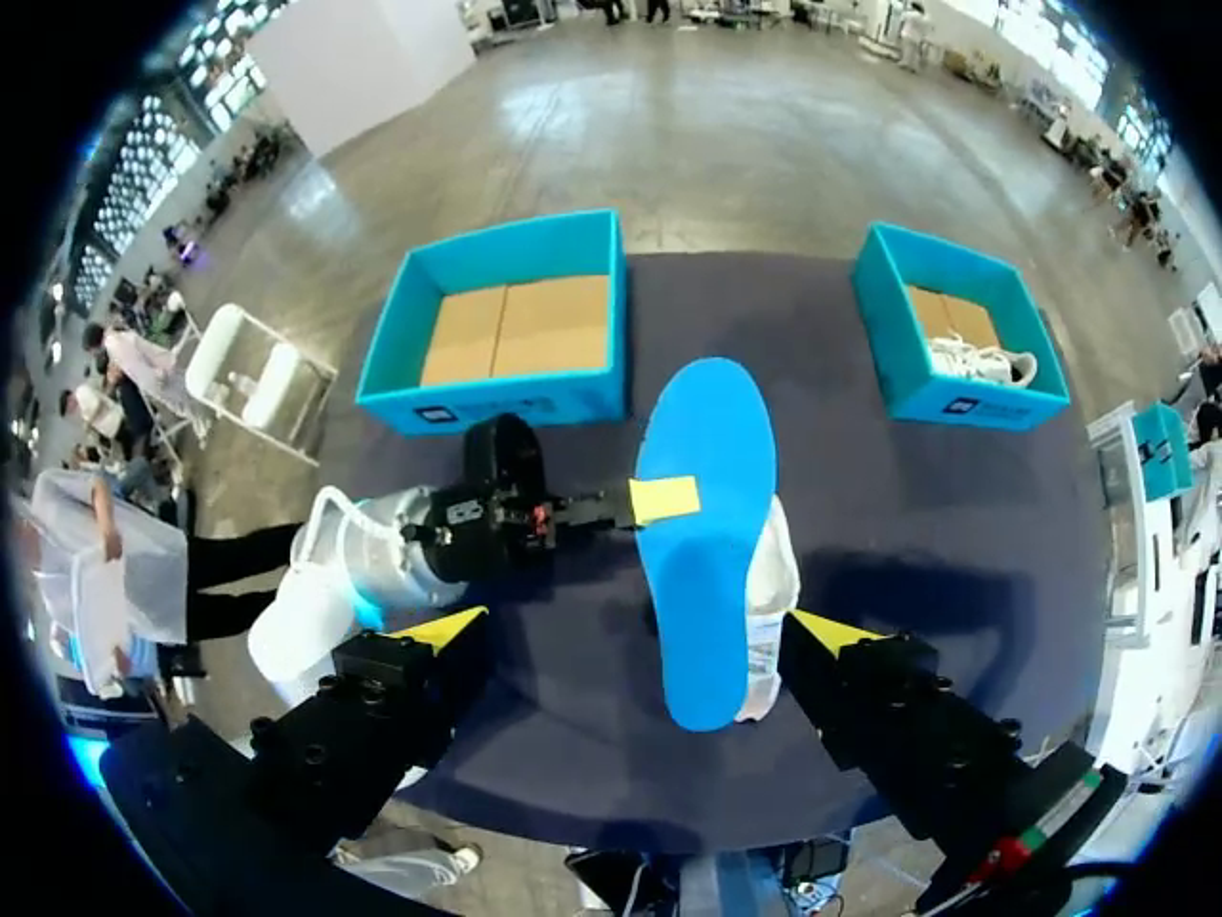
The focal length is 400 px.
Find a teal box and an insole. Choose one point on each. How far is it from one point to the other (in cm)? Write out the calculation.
Teal box: at (898, 256), depth: about 53.3 cm
Insole: at (711, 428), depth: about 25.0 cm
Offset across the image: about 54.8 cm
Depth offset = 53.3 - 25.0 = 28.3 cm
Total distance = sqrt(offset across the image^2 + depth offset^2) = sqrt(54.8^2 + 28.3^2) = 61.7 cm
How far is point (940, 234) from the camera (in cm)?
161.5
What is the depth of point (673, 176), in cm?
181.6
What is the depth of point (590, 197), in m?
1.807
